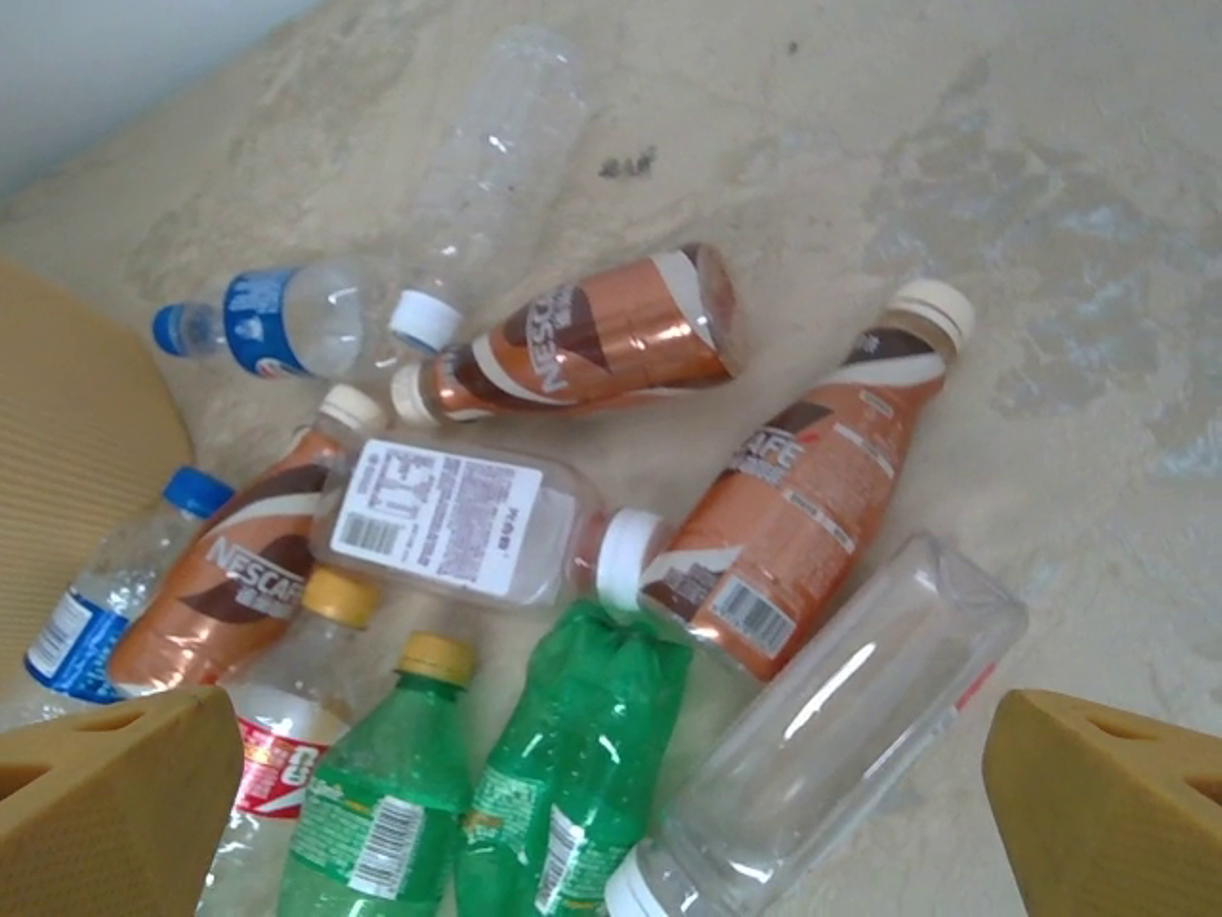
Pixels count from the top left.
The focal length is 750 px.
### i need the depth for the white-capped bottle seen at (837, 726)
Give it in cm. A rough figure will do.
22 cm.

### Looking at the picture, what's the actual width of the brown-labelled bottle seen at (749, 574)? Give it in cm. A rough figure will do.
5 cm.

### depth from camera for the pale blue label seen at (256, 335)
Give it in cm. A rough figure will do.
37 cm.

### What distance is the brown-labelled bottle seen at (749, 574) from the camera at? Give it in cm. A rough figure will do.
24 cm.

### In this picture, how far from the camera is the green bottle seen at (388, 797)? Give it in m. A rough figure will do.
0.27 m.

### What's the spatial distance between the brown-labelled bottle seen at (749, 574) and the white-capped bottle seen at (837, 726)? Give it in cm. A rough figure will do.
5 cm.

